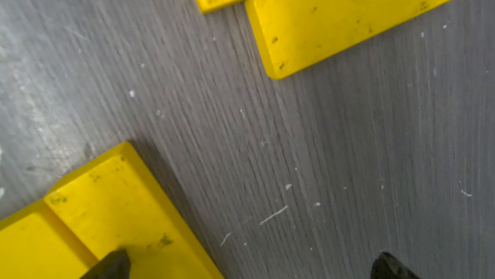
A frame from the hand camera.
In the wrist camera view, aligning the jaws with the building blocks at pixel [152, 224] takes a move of 41 mm to the left and 13 mm up.
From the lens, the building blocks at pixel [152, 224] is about 94 mm away.
